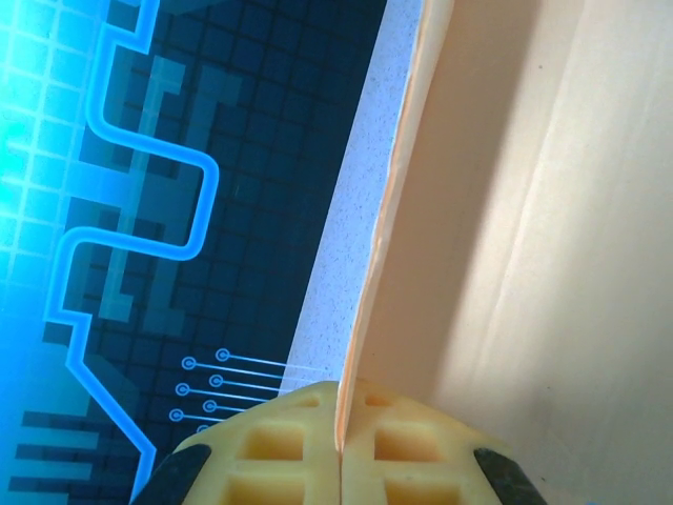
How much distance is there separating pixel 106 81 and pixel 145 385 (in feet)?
1.19

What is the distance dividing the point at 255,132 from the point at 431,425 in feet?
1.54

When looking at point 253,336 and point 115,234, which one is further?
point 253,336

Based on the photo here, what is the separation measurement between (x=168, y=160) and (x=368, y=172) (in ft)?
0.77

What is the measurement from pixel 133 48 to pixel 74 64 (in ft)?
0.21

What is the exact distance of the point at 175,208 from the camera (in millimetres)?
485

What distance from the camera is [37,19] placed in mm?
418

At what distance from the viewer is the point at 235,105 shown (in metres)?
0.48

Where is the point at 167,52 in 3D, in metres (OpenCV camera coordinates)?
(-0.188, -0.223, 0.452)

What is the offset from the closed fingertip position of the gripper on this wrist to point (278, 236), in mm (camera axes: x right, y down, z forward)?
(-75, -54, 427)

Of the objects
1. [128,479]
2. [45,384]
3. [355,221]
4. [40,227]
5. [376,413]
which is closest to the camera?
[376,413]

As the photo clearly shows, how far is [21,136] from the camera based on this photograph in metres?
0.43

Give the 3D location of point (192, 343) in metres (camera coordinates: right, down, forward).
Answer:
(-0.183, 0.116, 0.519)

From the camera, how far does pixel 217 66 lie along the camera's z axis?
46.7 centimetres

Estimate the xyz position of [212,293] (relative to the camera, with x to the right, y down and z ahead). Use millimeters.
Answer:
(-155, 52, 514)

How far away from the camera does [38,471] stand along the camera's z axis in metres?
0.50

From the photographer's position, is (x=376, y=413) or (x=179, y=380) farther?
(x=179, y=380)

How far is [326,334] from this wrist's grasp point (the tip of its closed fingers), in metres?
0.34

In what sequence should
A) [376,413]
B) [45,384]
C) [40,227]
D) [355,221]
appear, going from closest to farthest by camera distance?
1. [376,413]
2. [355,221]
3. [40,227]
4. [45,384]

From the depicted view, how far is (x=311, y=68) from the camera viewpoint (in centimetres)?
49.2

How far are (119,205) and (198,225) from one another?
90 millimetres

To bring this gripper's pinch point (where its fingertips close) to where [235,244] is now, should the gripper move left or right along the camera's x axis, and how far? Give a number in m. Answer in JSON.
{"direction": "left", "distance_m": 0.127}

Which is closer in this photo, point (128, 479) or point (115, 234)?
point (115, 234)

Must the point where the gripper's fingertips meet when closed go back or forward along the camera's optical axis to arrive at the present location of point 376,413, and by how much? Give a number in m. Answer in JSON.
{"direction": "back", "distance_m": 0.019}

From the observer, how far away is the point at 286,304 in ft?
1.77

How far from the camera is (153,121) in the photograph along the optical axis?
462 millimetres

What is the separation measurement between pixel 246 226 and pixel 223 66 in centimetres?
18.7
